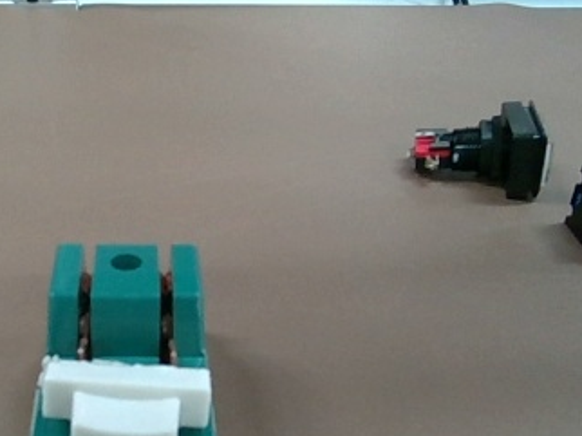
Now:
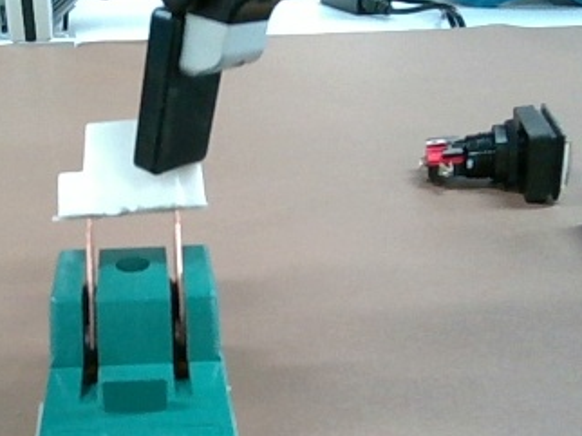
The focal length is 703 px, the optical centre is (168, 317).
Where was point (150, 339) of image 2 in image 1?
[140, 334]
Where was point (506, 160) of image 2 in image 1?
[490, 155]
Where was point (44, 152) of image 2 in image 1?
[44, 124]
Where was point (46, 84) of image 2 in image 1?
[46, 49]
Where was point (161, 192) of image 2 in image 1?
moved
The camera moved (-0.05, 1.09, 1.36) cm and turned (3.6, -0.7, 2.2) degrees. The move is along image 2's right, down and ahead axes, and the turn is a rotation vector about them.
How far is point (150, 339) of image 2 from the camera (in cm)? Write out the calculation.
Same point in image 1: (140, 334)
Lens distortion: small
With the camera's turn undone = (140, 334) rotated by (-3.6, 0.7, -2.2) degrees = (150, 379)
Shift in y = 379 - 339 = 40 px
Pixels from centre = 379 - 317 = 62 px
Depth = (focal length · move down - pixels from centre · move ahead) / shift = (703 · 1.09 - 62 · 1.36) / 40 = (766.27 - 84.32) / 40 = 681.95 / 40 = 17.0 cm
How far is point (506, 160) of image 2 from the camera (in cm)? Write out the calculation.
Same point in image 1: (490, 155)
Lens distortion: small
With the camera's turn undone = (490, 155) rotated by (-3.6, 0.7, -2.2) degrees = (491, 188)
Shift in y = 188 - 160 = 28 px
Pixels from centre = 188 - 317 = -129 px
Depth = (focal length · move down - pixels from centre · move ahead) / shift = (703 · 1.09 - (-129) · 1.36) / 28 = (766.27 - (-175.44)) / 28 = 941.71 / 28 = 33.6 cm
